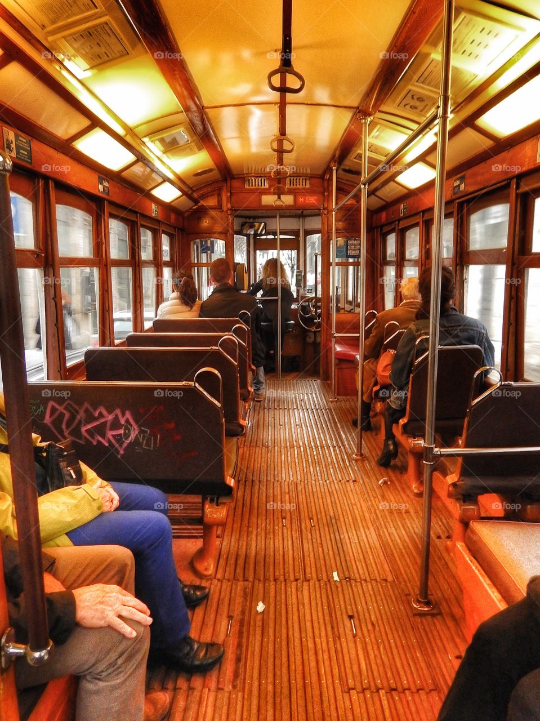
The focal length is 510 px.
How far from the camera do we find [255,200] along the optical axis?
6.66 meters

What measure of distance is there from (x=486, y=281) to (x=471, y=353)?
1.17 metres

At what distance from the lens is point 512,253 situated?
130 inches

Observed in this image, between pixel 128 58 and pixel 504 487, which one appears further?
pixel 128 58

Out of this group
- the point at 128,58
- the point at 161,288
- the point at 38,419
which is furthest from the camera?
the point at 161,288

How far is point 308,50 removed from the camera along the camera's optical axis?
2.91 metres

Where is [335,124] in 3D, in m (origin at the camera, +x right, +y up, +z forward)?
(0.57, 2.05, 4.45)

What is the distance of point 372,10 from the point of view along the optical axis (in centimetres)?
240

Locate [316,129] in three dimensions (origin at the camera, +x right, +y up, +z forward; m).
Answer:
(0.42, 2.09, 4.63)

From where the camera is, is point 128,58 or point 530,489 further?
point 128,58

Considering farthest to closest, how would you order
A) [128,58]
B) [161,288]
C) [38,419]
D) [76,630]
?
1. [161,288]
2. [128,58]
3. [38,419]
4. [76,630]

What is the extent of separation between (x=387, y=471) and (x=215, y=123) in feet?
10.4

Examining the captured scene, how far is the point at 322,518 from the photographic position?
117 inches

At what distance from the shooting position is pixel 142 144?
4117mm

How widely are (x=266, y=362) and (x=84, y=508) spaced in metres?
5.29

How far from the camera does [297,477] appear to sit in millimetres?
3586

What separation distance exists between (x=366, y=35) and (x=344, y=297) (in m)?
5.12

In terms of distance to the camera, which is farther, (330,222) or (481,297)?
(330,222)

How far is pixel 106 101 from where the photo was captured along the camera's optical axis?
3.19m

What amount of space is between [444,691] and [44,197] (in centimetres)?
318

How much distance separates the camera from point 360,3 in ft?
7.65

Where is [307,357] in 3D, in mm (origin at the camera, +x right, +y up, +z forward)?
(538, 36, 7293)

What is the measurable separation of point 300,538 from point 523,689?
1.97 meters
